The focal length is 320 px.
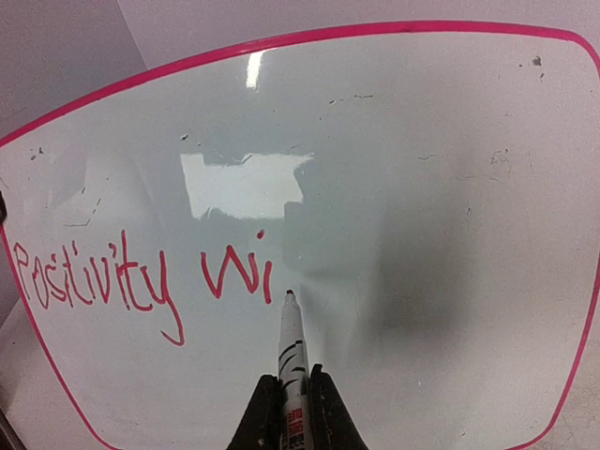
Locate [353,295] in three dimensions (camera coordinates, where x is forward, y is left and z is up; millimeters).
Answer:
(161, -31, -36)

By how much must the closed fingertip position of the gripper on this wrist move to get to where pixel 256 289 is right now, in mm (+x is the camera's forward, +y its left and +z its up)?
(73, 22, 17)

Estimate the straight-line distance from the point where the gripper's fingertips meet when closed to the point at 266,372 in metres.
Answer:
0.095

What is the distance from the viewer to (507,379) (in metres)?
0.163

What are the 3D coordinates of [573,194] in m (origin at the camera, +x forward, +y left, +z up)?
(0.130, -0.153, 0.016)

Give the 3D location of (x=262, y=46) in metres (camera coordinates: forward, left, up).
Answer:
(0.136, 0.014, 0.084)

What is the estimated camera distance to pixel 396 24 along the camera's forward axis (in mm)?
125

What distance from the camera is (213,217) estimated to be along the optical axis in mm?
160

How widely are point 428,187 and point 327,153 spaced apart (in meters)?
0.050

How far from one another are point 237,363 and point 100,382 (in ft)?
0.432

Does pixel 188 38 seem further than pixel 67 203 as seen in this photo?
Yes

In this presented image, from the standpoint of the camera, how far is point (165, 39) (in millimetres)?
610

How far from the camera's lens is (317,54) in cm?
13.4

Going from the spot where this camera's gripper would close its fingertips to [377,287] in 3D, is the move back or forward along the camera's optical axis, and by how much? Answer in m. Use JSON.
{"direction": "forward", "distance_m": 0.064}

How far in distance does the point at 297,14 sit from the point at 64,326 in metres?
0.550

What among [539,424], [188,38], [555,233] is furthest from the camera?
[188,38]

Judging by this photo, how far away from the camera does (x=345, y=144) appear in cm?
14.3

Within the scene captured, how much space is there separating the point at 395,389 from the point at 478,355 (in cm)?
5.5

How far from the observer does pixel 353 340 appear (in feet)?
0.549

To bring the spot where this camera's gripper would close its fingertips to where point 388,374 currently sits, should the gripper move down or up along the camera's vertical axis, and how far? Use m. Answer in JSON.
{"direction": "down", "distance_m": 0.037}

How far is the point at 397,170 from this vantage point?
0.469ft

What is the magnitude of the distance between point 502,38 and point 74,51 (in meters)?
0.743

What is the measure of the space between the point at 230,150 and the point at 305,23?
0.459 m

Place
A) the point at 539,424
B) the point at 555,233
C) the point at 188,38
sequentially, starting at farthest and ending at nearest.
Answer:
1. the point at 188,38
2. the point at 539,424
3. the point at 555,233

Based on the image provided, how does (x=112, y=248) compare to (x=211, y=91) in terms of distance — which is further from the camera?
(x=112, y=248)

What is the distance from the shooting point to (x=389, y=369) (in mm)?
170

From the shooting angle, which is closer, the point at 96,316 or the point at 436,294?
the point at 436,294
